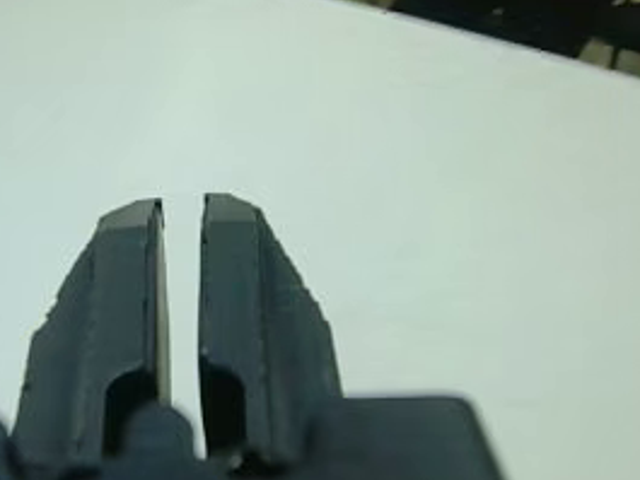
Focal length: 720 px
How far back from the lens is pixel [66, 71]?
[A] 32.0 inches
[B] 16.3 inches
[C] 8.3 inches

B

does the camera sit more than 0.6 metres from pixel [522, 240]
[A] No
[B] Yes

A

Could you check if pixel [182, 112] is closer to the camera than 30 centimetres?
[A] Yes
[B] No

B

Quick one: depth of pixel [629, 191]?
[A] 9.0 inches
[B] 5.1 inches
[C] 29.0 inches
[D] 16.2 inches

D

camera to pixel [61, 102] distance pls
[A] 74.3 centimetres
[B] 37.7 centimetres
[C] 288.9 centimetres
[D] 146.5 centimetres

B

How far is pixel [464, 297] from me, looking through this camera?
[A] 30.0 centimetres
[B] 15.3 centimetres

A

